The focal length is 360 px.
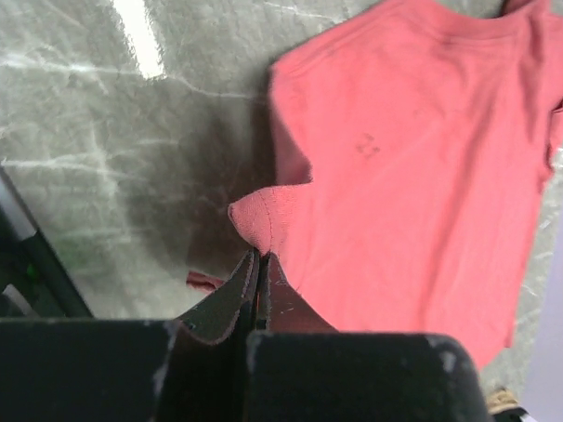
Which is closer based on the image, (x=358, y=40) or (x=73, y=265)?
(x=73, y=265)

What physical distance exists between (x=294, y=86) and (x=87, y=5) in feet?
0.485

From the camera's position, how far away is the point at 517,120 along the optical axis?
1.500 ft

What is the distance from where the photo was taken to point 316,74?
29.7 centimetres

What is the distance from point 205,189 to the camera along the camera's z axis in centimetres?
28.2

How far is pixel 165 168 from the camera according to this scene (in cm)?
26.1

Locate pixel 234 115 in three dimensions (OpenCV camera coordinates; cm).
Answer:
(-3.5, -7.2, 27.4)

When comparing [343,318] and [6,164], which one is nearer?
[6,164]

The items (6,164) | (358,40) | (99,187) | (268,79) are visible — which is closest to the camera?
(6,164)

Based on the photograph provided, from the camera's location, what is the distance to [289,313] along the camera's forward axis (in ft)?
0.273

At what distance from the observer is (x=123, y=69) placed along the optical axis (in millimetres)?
227

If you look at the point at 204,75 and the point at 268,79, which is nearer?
the point at 204,75

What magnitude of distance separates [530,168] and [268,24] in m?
0.442

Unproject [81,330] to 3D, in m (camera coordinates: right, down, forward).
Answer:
(-0.018, 0.011, 0.033)

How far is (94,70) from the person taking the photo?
0.219 metres

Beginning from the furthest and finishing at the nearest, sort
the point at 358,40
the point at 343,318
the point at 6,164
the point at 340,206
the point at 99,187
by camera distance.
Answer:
the point at 343,318 > the point at 340,206 > the point at 358,40 > the point at 99,187 > the point at 6,164

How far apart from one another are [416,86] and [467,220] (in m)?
0.199

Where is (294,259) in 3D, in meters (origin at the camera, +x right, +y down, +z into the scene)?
(0.012, 0.044, 0.329)

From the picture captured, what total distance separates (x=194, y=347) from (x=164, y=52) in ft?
0.779

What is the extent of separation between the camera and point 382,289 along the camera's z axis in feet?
1.366

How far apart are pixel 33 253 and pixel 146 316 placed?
9.8 cm

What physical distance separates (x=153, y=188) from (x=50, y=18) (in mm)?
115

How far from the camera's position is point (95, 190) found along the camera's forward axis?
24.1cm
